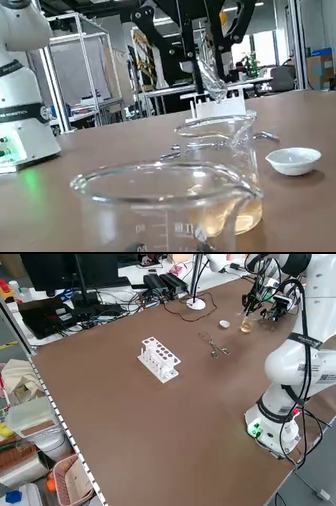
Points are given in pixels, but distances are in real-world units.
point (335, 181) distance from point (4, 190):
56.6 cm
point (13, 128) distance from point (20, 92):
9.0 cm
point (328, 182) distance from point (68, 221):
31.8 cm
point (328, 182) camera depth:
32.8 cm
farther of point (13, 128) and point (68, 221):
Point (13, 128)
